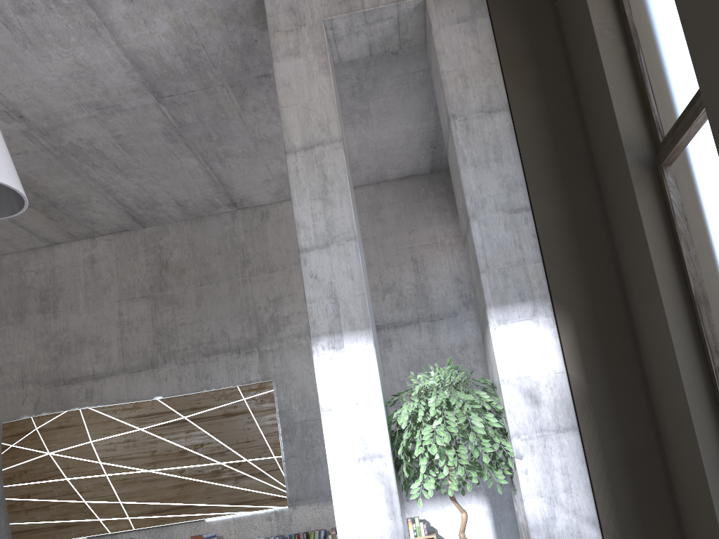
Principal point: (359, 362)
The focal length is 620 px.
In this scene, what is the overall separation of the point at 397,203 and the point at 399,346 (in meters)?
1.82

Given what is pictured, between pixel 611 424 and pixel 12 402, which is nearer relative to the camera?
pixel 611 424

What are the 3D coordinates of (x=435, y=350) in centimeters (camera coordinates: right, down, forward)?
(91, -14, 735)

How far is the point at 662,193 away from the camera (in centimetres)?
340

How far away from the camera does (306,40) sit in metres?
4.40

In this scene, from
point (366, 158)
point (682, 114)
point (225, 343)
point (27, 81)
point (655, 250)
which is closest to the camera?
point (682, 114)

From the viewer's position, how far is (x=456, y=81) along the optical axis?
4209 millimetres

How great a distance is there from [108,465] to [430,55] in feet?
18.6

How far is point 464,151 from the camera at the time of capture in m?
4.11

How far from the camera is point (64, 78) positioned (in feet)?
16.9

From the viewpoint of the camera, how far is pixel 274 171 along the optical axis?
23.4ft

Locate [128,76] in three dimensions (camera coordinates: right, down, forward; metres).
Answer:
(-1.96, -2.43, 5.23)

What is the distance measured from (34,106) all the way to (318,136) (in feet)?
9.58

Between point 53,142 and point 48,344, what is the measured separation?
2908 millimetres

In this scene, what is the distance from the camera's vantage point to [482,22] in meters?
4.26

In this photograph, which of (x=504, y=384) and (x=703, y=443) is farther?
(x=504, y=384)

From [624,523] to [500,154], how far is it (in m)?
2.45

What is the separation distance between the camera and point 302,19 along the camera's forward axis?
4429 millimetres

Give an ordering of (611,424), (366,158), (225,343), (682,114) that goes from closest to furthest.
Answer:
(682,114) < (611,424) < (366,158) < (225,343)

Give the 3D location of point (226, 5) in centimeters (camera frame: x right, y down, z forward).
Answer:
(-100, -269, 464)

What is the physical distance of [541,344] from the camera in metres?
3.84

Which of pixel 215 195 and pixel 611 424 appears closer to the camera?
pixel 611 424

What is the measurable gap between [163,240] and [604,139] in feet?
19.2
